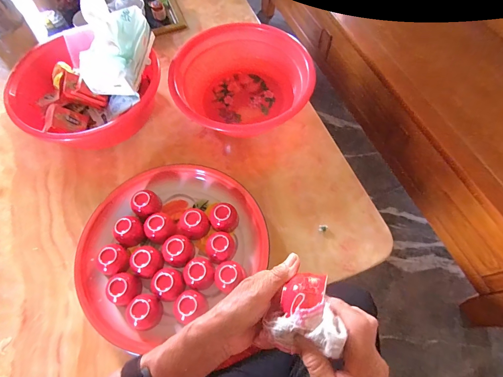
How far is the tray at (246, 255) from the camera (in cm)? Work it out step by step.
Edges: (80, 306), (246, 188)
True span ≈ 36.9 cm
Span in the image = √((246 - 80)² + (306 - 188)²) = 204 px
Focal length ≈ 300 px
Depth = focal length · true span / span in the image = 300 · 36.9 / 204 = 54.3 cm
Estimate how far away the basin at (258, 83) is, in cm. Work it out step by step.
Edges: (167, 79), (315, 79)
True span ≈ 33.2 cm
Span in the image = 315 - 167 = 148 px
Depth = focal length · true span / span in the image = 300 · 33.2 / 148 = 67.3 cm
